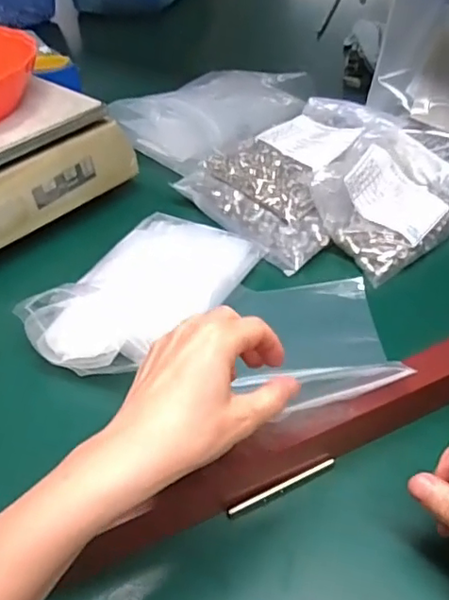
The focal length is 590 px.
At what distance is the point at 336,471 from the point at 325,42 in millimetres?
1041

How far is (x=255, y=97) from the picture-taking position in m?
0.796

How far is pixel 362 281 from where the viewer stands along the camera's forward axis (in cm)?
52.6

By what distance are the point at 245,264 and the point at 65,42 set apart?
0.932 meters

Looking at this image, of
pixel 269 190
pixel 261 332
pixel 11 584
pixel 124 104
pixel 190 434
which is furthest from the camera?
pixel 124 104

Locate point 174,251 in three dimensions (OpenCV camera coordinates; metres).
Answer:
(-0.044, -0.043, 0.529)

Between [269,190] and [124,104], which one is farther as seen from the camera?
[124,104]

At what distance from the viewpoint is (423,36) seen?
0.676m

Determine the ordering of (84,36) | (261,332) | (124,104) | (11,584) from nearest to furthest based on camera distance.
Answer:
(11,584)
(261,332)
(124,104)
(84,36)

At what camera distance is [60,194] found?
61.2cm

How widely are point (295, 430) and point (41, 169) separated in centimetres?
37.0

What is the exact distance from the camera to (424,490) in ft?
1.038

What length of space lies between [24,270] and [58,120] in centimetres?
15.1

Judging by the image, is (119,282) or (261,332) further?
(119,282)

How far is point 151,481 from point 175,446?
20mm

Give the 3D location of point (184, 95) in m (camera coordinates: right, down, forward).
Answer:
(-0.052, -0.265, 0.779)

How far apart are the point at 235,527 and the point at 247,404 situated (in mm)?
106

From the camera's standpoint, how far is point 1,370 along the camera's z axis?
58.7 cm

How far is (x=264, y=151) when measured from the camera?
621mm

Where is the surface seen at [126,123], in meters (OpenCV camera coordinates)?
(-0.121, -0.218, 0.737)

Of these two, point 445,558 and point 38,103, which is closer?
point 445,558

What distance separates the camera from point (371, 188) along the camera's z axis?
0.564m

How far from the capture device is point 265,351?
34.4 centimetres
